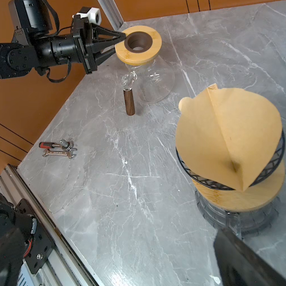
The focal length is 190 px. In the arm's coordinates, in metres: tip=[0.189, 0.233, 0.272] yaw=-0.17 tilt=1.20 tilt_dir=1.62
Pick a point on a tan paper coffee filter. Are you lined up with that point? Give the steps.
Tan paper coffee filter: at (229, 133)
Spot straight below the gripper: (209, 271)
Error right in the image ~ 0.076 m
Error up in the image ~ 0.111 m
Image right, in the arm's axes = (cos(yaw), sin(yaw)) = (cos(-0.17), sin(-0.17)) = (0.986, -0.169)
Image up, in the arm's axes = (-sin(yaw), cos(yaw)) = (0.169, 0.986)
Move = error right * image right + error up * image up = 0.076 * (0.986, -0.169) + 0.111 * (0.169, 0.986) = (0.094, 0.097) m
New position = tip + move = (0.189, 0.233) + (0.094, 0.097) = (0.283, 0.330) m
Length of the move = sqrt(0.094**2 + 0.097**2) = 0.135 m
Lined up (within 0.02 m)? 0.135 >= 0.02, so no
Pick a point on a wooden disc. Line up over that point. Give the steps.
Wooden disc: at (246, 200)
Spot straight below the gripper: (209, 271)
Error right in the image ~ 0.070 m
Error up in the image ~ 0.051 m
Image right, in the arm's axes = (cos(yaw), sin(yaw)) = (cos(-0.17), sin(-0.17)) = (0.986, -0.169)
Image up, in the arm's axes = (-sin(yaw), cos(yaw)) = (0.169, 0.986)
Move = error right * image right + error up * image up = 0.070 * (0.986, -0.169) + 0.051 * (0.169, 0.986) = (0.078, 0.038) m
New position = tip + move = (0.189, 0.233) + (0.078, 0.038) = (0.267, 0.271) m
Length of the move = sqrt(0.078**2 + 0.038**2) = 0.087 m
Lined up before moving (within 0.02 m)? 0.087 >= 0.02, so no
